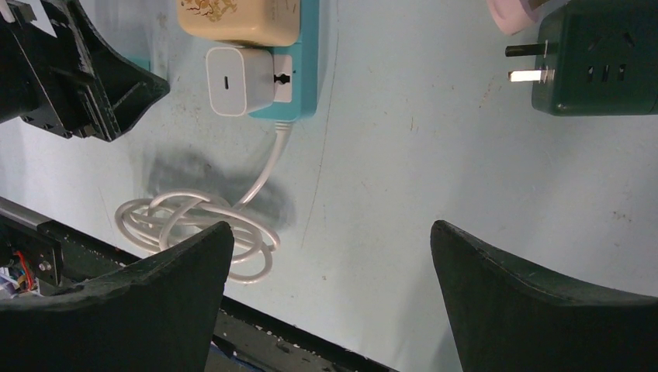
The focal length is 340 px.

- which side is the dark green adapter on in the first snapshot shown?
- Right.
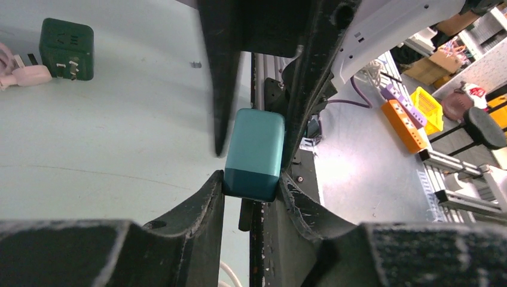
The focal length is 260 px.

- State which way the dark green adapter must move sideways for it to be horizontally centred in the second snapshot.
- Right.
